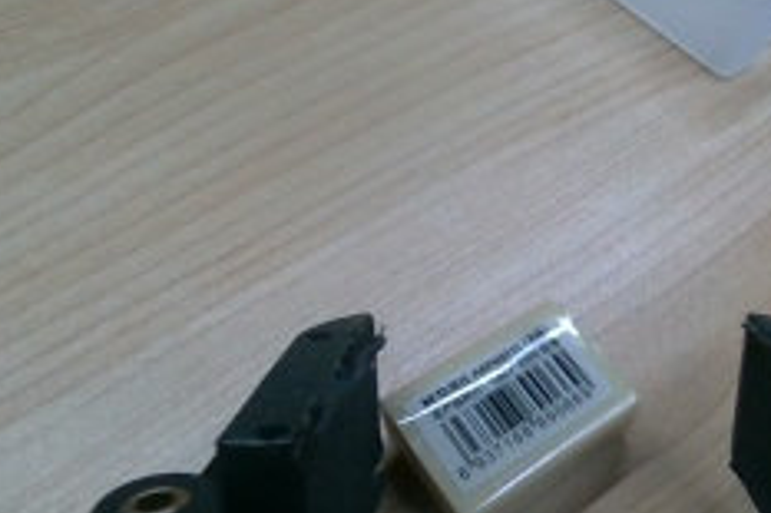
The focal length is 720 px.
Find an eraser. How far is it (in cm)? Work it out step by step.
Position in the image: (507, 418)
Edges: (422, 475), (601, 356)
Size in pixels = sqrt((601 - 422)^2 + (475 - 356)^2) = 215 px
Real size ≈ 3.2 cm
Distance = focal length * real size / size in pixels = 720 * 3.2 / 215 = 10.7 cm
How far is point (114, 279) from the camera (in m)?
0.127
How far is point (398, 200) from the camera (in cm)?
13.9
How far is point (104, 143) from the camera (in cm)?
14.3
